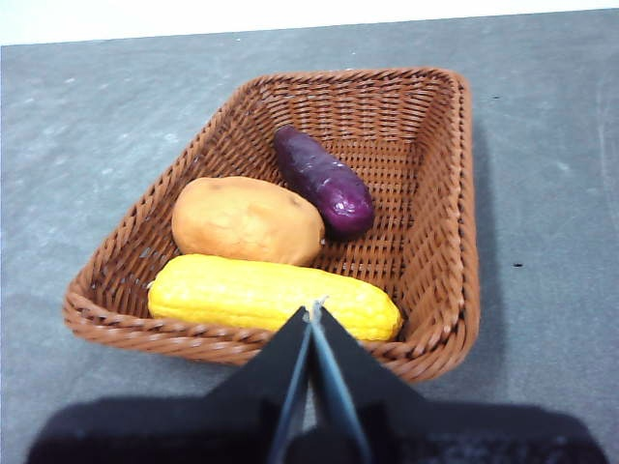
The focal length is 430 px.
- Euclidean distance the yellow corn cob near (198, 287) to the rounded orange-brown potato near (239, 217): 4.4 cm
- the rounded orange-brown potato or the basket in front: The rounded orange-brown potato
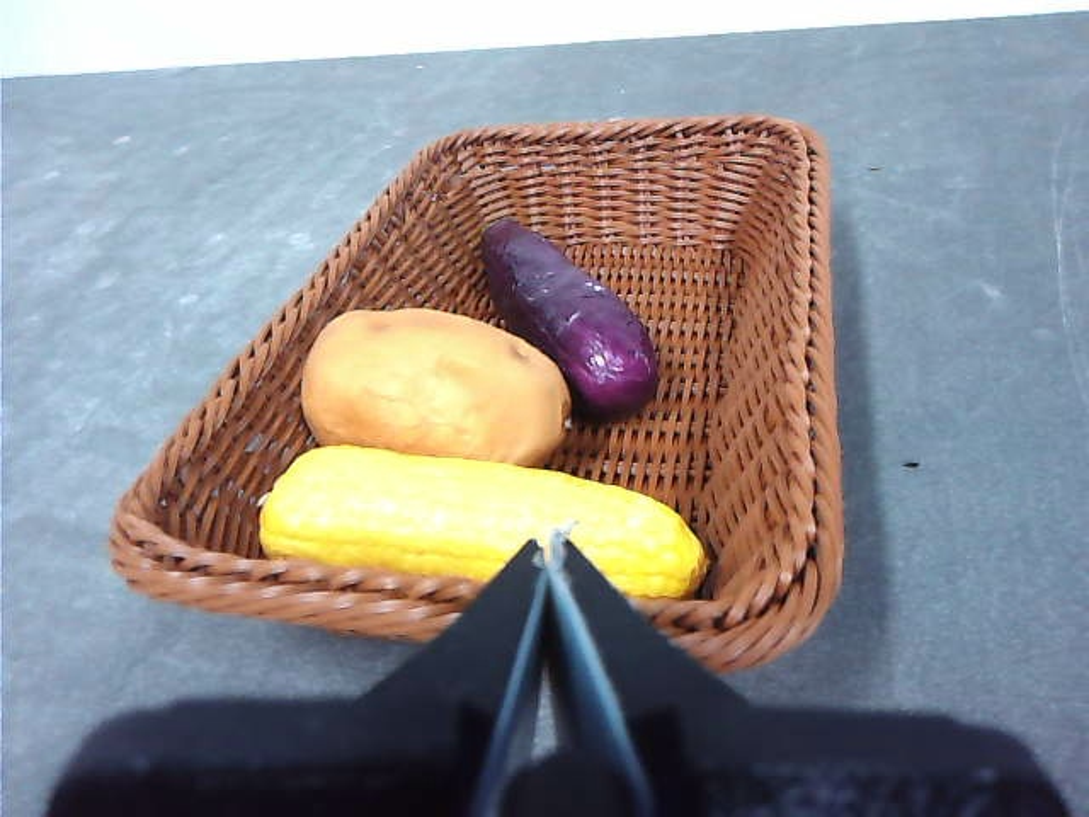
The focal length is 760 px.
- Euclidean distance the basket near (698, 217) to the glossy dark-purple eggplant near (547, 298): 12.8 cm
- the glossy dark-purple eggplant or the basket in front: The glossy dark-purple eggplant
